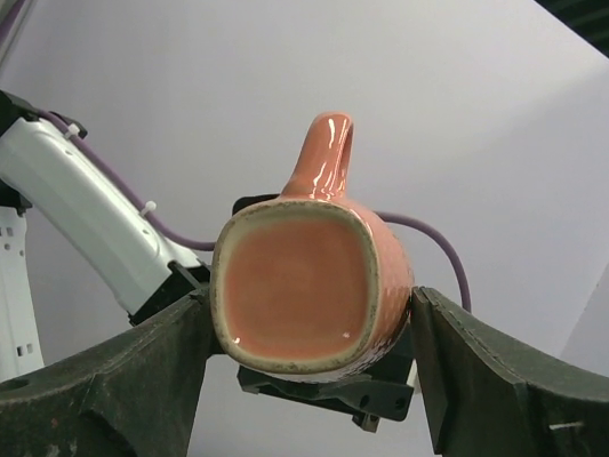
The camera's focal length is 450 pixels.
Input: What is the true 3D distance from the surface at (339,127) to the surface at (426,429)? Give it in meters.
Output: 0.804 meters
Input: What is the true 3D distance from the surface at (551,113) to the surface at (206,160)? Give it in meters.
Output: 0.597 meters
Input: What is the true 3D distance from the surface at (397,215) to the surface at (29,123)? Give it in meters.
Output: 0.521 meters
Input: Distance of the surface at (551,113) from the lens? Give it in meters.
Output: 0.768 meters
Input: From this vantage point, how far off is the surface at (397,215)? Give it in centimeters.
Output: 72.8 centimeters
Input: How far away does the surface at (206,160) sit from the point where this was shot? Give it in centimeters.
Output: 66.9 centimeters
